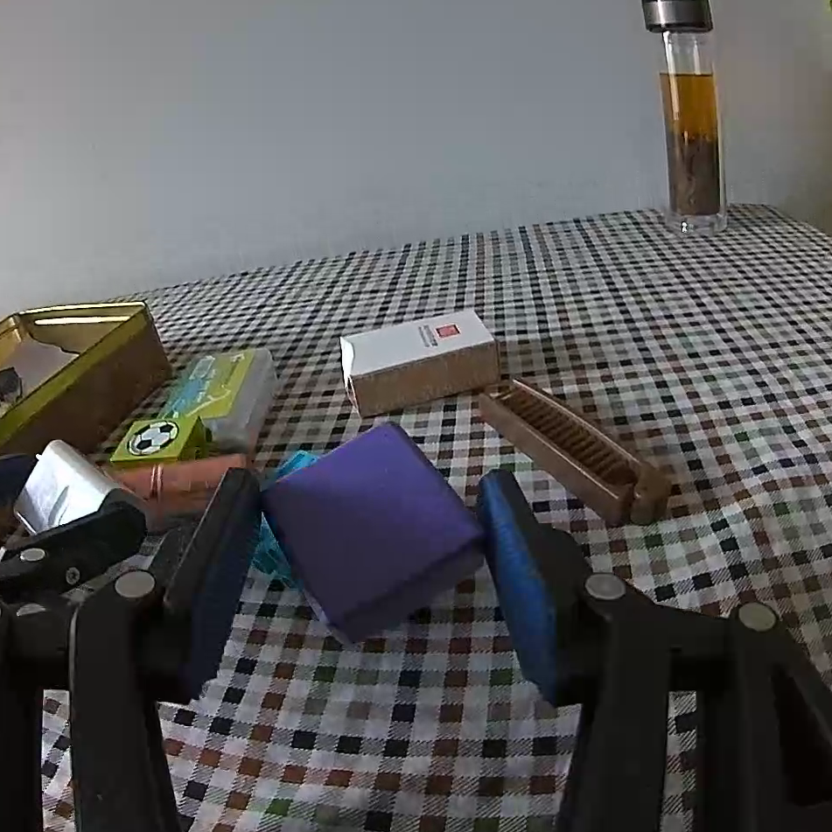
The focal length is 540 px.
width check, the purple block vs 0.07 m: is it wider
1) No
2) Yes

1

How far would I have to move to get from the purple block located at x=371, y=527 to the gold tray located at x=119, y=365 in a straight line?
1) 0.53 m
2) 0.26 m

2

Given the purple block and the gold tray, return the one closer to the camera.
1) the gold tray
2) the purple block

2

